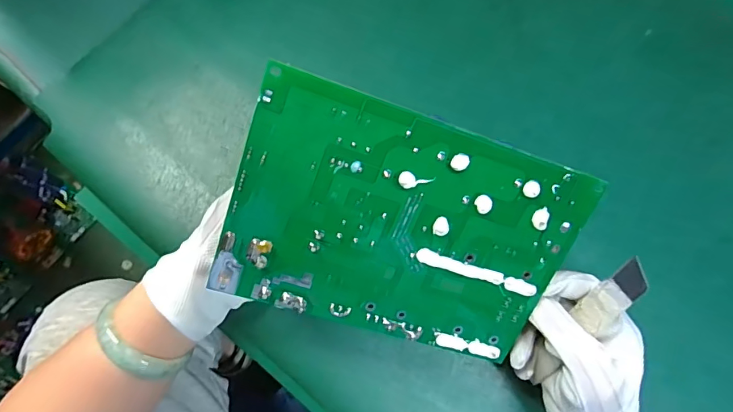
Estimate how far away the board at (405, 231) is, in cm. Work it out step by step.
Opposite edges: (240, 159), (562, 266)
Actual size: about 19.7 cm
Apparent size = sqrt((562 - 240)^2 + (266 - 159)^2) = 339 px
Focal length: about 450 px
Distance from the camera = focal length * actual size / apparent size = 450 * 19.7 / 339 = 26.2 cm
